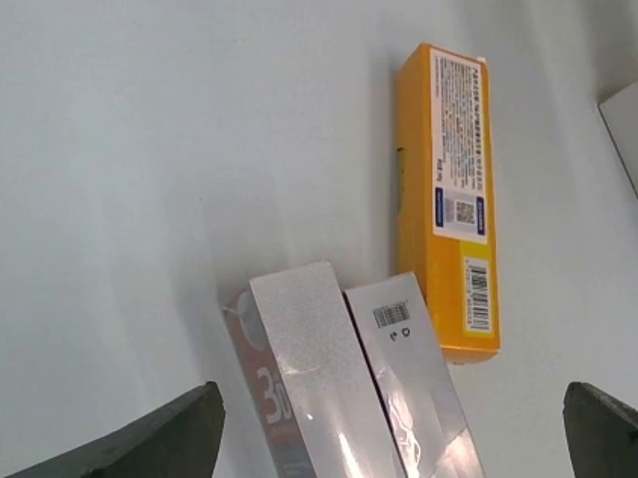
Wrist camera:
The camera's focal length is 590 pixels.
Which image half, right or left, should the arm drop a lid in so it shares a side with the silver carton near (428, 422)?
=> Right
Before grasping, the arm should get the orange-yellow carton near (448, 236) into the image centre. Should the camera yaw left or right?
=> Right
